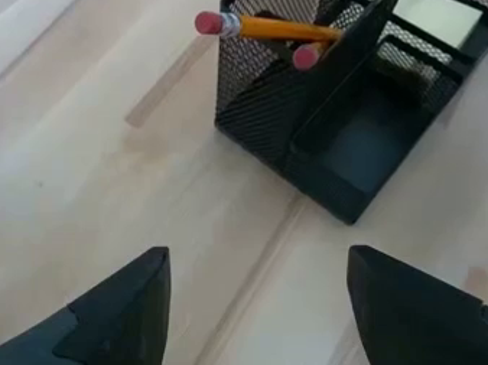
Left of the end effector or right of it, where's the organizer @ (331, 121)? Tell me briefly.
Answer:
Right, as far as I can tell.
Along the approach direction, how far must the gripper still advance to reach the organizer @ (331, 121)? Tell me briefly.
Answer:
Something like 194 mm.
